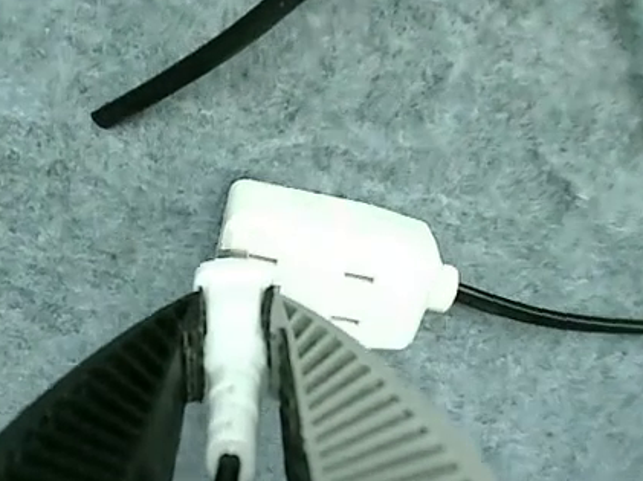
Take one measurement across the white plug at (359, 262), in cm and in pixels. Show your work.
Physical span ≈ 5.6 cm
Endpoints: (234, 184), (436, 310)
Span in the image = √((436 − 234)² + (310 − 184)²) = 238 px
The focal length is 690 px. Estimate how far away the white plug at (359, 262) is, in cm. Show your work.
Distance from the camera = focal length × physical span ÷ span in the image = 690 × 5.6 ÷ 238 = 16.2 cm
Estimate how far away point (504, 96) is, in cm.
15.5
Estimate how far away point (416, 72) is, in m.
0.153
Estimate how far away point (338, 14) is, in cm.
14.8
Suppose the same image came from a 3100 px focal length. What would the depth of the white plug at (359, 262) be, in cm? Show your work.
Distance from the camera = focal length × physical span ÷ span in the image = 3100 × 5.6 ÷ 238 = 72.9 cm
